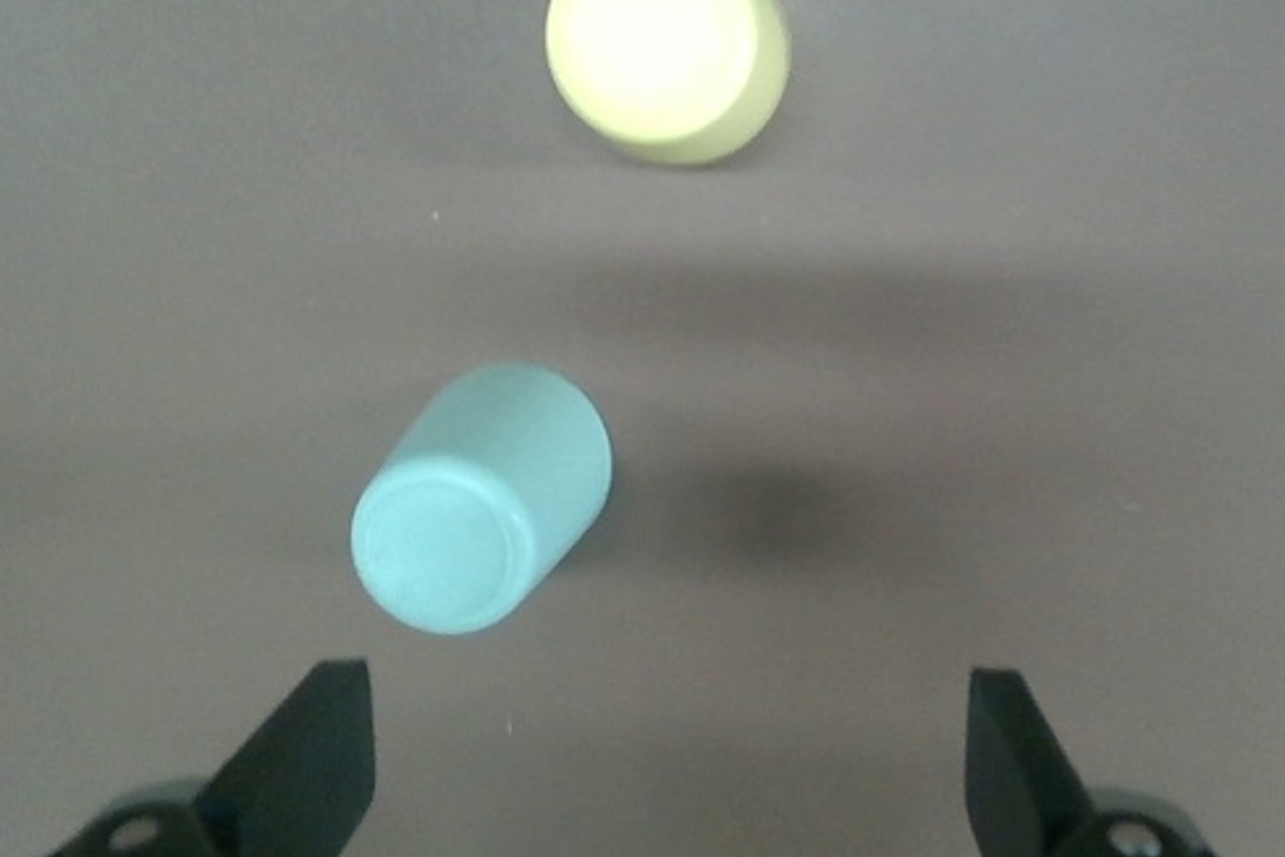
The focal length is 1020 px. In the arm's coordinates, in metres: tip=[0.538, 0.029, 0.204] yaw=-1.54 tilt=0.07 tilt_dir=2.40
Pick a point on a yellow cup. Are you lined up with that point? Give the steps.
Yellow cup: at (664, 45)
Spot straight below the gripper: (738, 393)
Offset right in the picture ≈ -0.014 m
Offset up in the picture ≈ 0.115 m
Picture right, in the arm's axes = (cos(yaw), sin(yaw)) = (cos(-1.54), sin(-1.54)) = (0.031, -1.000)
Picture up, in the arm's axes = (-sin(yaw), cos(yaw)) = (1.000, 0.031)
Move = offset right · picture right + offset up · picture up = -0.014 · (0.031, -1.000) + 0.115 · (1.000, 0.031) = (0.115, 0.018) m
New position = tip + move = (0.538, 0.029) + (0.115, 0.018) = (0.653, 0.047) m
Length of the move = √(0.115² + 0.018²) = 0.116 m
Lined up (within 0.02 m)? 0.116 ≥ 0.02, so no
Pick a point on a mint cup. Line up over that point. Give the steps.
Mint cup: at (483, 491)
Spot straight below the gripper: (738, 393)
Offset right in the picture ≈ -0.070 m
Offset up in the picture ≈ -0.010 m
Picture right, in the arm's axes = (cos(yaw), sin(yaw)) = (cos(-1.54), sin(-1.54)) = (0.031, -1.000)
Picture up, in the arm's axes = (-sin(yaw), cos(yaw)) = (1.000, 0.031)
Move = offset right · picture right + offset up · picture up = -0.070 · (0.031, -1.000) + (-0.010) · (1.000, 0.031) = (-0.012, 0.070) m
New position = tip + move = (0.538, 0.029) + (-0.012, 0.070) = (0.526, 0.099) m
Length of the move = √((-0.012)² + 0.070²) = 0.071 m
Lined up already (within 0.02 m)? 0.071 ≥ 0.02, so no
